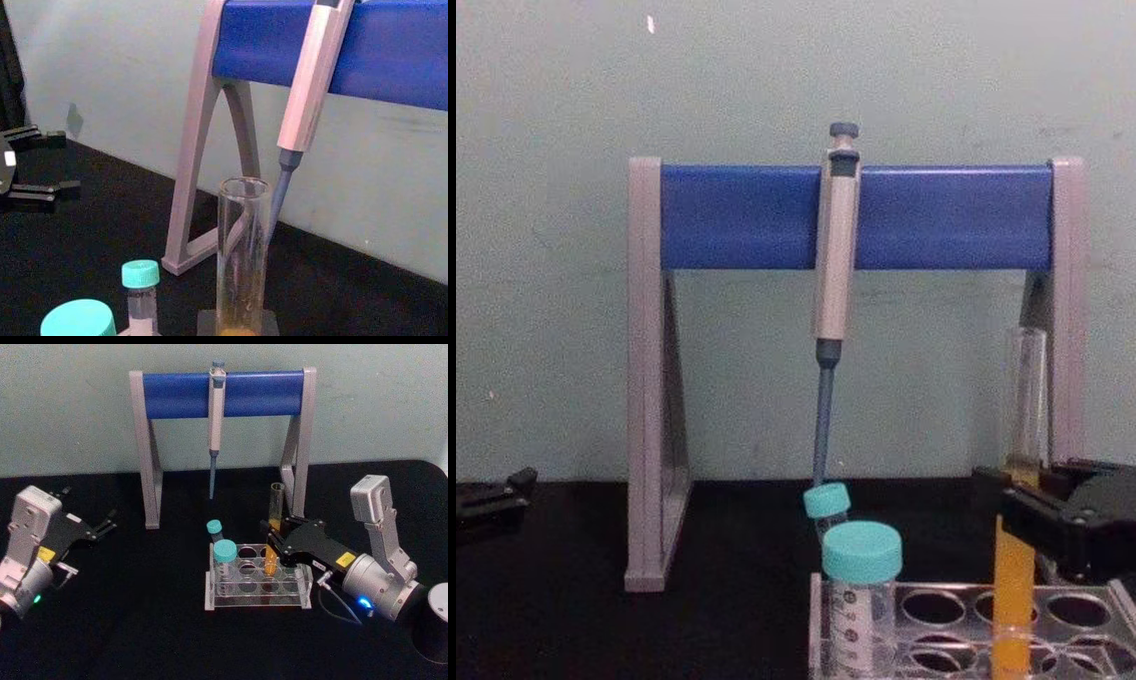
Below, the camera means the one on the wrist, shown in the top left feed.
The real-world distance between the pipette at (310,77) and the blue stand at (401,37) is approximately 0.063 m.
Along the camera's viewing axis, the pipette at (310,77) is 0.281 m out.
The point at (212,217) lies at roughly 0.534 m from the camera.
The camera depth at the blue stand at (401,37) is 0.269 m.
The point at (176,91) is at a depth of 0.599 m.
